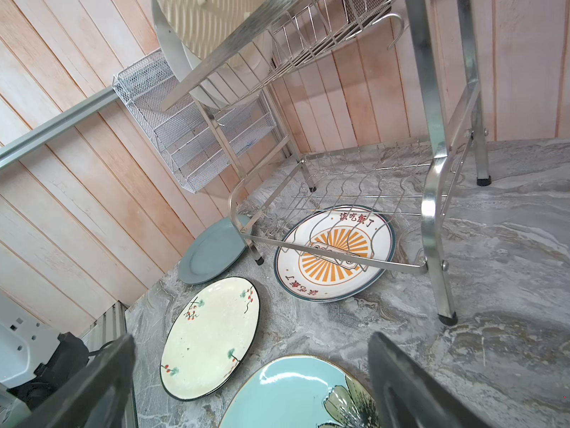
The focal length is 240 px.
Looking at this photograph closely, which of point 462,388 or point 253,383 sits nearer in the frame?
point 462,388

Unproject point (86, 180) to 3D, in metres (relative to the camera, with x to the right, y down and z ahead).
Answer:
(-0.536, -0.084, 0.576)

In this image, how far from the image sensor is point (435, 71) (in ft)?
0.700

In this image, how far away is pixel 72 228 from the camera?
0.574 m

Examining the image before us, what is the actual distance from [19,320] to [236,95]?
0.413 m

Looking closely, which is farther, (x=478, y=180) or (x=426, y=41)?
(x=478, y=180)

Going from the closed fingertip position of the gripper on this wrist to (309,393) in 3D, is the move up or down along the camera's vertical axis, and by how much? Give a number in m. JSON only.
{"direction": "down", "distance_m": 0.143}

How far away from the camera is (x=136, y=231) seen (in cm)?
67.5

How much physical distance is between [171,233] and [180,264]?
6.57 inches

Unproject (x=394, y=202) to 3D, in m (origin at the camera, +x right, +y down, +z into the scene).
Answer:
(0.200, -0.021, 0.476)

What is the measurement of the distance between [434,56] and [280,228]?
1.374 ft

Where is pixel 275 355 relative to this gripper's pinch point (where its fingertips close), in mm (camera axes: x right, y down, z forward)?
(-3, 138, 248)

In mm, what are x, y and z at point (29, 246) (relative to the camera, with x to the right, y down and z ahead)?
(-648, 79, 523)

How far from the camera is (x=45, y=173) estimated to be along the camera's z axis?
52.0cm

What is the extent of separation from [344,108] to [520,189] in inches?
16.42

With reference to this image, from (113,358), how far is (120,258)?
0.742 meters

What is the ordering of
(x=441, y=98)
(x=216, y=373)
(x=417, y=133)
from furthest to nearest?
(x=417, y=133) > (x=216, y=373) > (x=441, y=98)

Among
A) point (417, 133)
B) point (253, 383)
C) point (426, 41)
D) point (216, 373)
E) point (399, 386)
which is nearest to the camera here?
point (399, 386)

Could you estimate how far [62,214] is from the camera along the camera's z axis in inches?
21.83

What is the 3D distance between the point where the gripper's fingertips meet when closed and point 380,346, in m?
0.048

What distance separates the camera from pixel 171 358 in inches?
15.74

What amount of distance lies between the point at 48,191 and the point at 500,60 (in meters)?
0.964

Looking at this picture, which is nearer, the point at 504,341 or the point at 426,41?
the point at 426,41

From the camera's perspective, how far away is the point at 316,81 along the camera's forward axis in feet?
2.258

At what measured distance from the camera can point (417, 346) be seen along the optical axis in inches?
11.29

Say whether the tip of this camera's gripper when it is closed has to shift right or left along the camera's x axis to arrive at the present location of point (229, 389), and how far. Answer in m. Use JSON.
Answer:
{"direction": "left", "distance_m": 0.067}

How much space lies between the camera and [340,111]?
0.694m
